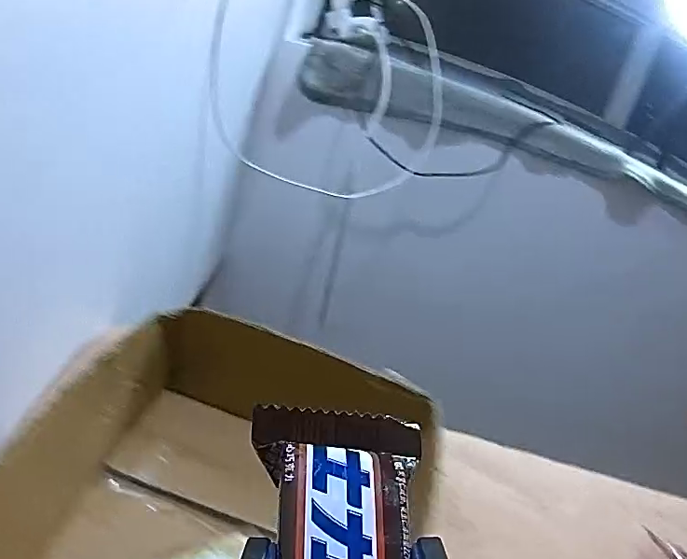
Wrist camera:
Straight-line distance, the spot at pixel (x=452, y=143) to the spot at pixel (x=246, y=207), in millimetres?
About 285 mm apart.

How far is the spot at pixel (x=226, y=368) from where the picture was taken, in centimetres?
Its depth is about 33.0 cm.

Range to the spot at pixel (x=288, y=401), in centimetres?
Looks like 32.8 cm.

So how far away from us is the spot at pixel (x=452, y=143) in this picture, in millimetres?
Somewhere near 710 mm.

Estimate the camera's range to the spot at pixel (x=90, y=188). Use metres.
0.336 m or so.

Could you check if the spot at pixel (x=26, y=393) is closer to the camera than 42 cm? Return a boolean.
True

